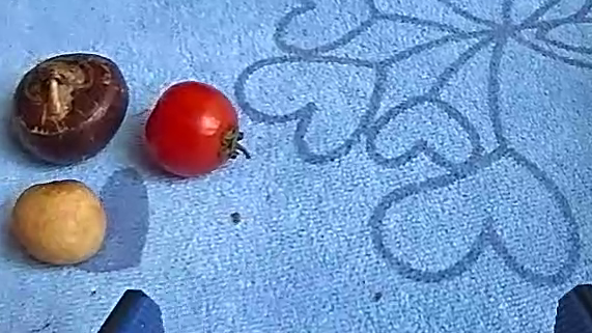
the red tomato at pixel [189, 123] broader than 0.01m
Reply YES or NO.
YES
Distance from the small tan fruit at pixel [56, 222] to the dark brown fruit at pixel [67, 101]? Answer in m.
0.046
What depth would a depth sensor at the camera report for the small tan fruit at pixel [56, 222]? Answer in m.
0.160
